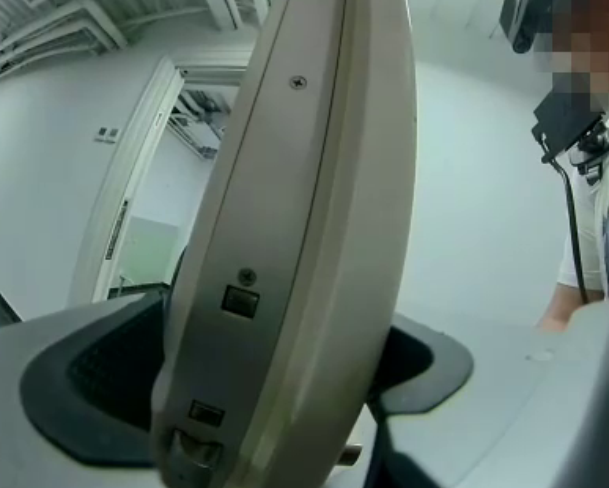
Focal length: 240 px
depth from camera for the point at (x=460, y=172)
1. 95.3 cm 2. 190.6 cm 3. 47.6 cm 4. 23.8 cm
1.
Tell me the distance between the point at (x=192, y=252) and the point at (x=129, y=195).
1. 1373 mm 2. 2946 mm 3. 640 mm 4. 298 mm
1.
